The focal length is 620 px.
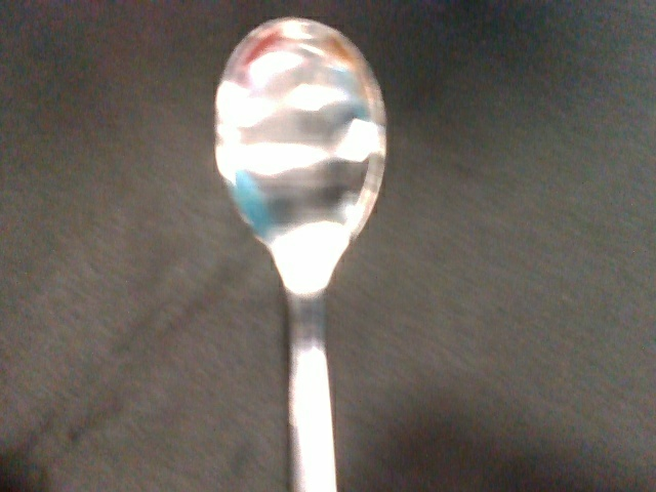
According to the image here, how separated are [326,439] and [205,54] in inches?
4.20

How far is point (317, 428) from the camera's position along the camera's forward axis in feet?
0.54

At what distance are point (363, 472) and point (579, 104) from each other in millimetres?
111

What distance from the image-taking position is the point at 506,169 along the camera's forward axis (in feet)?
0.53

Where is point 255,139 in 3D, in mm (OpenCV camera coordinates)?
(-18, -26, 151)

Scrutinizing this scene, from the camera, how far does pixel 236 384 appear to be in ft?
0.55

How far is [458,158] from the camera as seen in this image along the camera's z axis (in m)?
0.16

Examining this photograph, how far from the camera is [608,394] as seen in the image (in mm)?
162

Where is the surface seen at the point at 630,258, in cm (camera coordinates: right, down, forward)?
(7.8, 0.3, 16.2)

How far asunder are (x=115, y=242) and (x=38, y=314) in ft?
0.09

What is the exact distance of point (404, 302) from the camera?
0.540 ft

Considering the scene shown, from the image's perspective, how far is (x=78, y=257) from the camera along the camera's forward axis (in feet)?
0.55

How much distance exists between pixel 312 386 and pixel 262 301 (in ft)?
0.09

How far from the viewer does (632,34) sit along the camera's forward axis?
162 millimetres

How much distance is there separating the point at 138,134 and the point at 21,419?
3.25 inches

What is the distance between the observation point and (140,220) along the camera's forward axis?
0.547 feet

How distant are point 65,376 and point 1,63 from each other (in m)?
0.09

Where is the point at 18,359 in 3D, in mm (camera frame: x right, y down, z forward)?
(-83, 30, 168)
